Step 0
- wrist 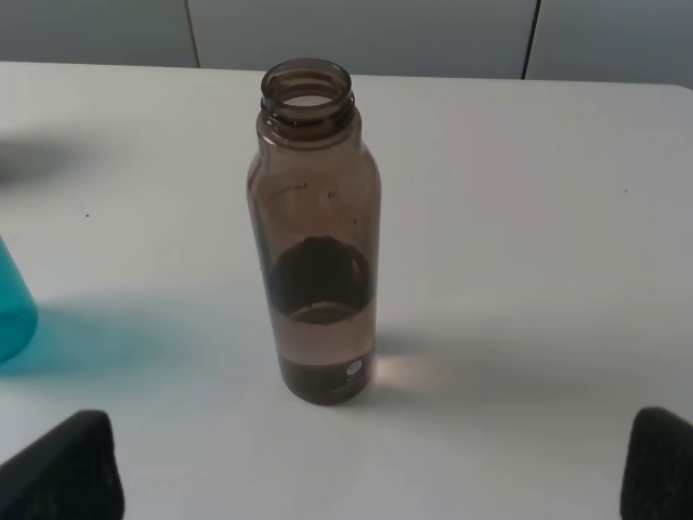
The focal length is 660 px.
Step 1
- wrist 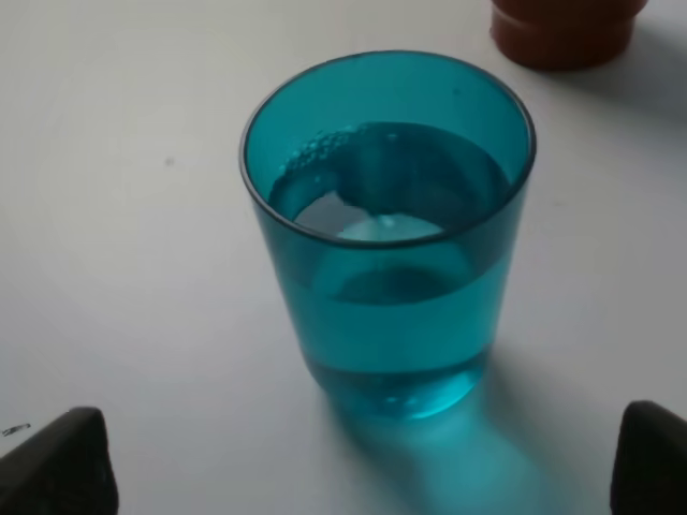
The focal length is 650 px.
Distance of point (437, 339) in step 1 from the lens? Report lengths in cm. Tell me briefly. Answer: 16.8 centimetres from the camera.
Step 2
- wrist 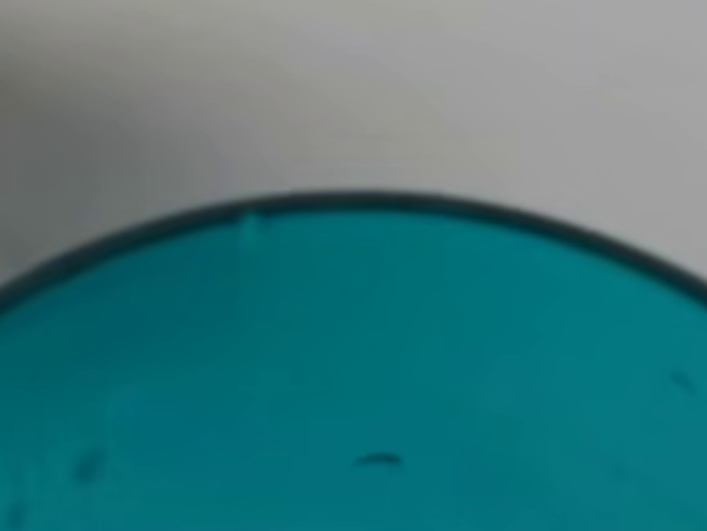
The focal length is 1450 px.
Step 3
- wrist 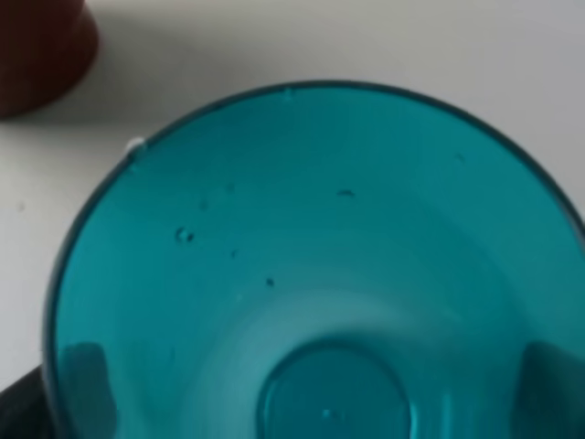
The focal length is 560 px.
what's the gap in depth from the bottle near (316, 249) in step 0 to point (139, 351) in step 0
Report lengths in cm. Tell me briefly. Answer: The gap is 13.0 centimetres.
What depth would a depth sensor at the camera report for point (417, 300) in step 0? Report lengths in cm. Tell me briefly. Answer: It's roughly 46.9 centimetres from the lens.
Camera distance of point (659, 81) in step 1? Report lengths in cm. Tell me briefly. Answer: Depth: 30.3 centimetres.
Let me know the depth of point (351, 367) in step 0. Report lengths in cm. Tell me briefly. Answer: Looks like 39.3 centimetres.
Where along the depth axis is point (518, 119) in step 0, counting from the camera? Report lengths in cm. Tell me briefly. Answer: Roughly 61.0 centimetres from the viewpoint.
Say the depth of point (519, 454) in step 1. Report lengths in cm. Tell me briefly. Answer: Somewhere near 20.3 centimetres.
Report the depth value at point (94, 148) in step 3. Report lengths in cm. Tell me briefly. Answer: Estimated at 20.6 centimetres.
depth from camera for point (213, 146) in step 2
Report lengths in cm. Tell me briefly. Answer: Approximately 22.2 centimetres.
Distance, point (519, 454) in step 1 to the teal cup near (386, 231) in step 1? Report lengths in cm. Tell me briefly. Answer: They're about 8.0 centimetres apart.
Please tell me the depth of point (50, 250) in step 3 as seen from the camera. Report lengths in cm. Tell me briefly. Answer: Somewhere near 18.8 centimetres.
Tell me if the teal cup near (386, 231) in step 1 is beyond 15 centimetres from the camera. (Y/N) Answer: Y
